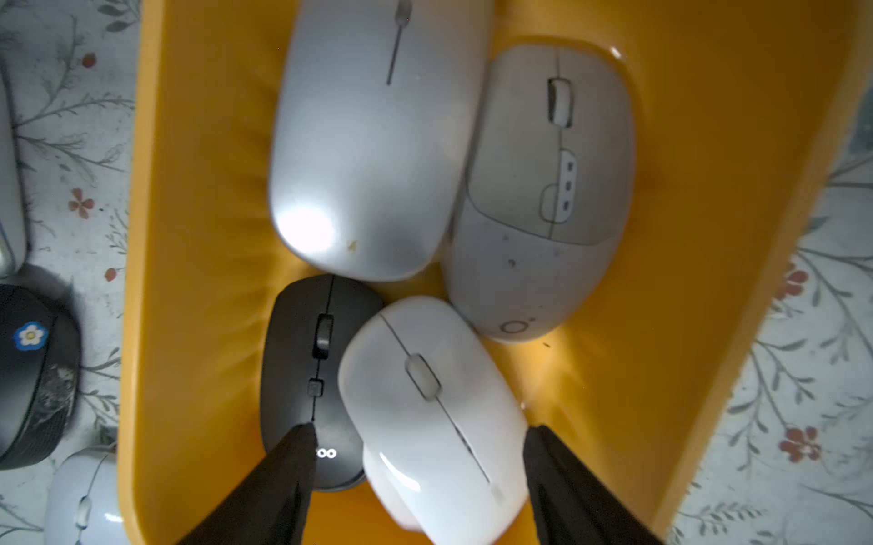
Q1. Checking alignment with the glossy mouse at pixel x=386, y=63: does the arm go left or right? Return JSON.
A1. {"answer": "left"}

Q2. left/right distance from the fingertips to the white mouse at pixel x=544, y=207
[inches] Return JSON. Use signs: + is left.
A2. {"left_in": -1.6}

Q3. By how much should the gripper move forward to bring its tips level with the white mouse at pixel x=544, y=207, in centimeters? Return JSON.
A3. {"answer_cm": 3.8}

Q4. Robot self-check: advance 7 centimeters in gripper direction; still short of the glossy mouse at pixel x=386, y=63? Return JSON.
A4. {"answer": false}

